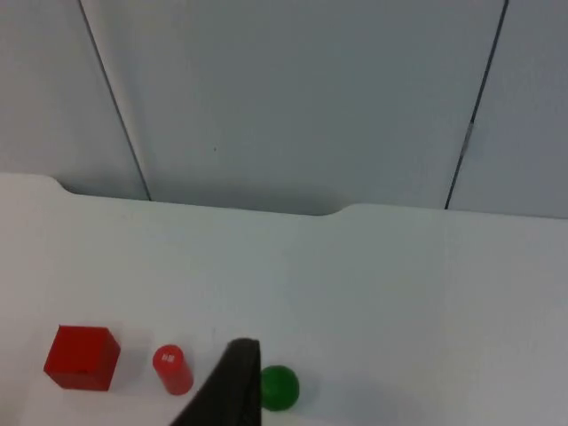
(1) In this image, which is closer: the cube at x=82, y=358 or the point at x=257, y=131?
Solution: cube at x=82, y=358
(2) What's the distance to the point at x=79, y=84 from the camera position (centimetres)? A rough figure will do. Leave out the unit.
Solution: 61
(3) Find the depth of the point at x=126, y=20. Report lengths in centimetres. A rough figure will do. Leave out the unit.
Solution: 54
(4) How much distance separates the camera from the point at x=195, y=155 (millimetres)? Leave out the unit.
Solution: 680
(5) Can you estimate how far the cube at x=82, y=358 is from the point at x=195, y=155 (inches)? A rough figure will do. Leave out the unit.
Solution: 11
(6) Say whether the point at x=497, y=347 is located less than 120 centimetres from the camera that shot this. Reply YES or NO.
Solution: YES
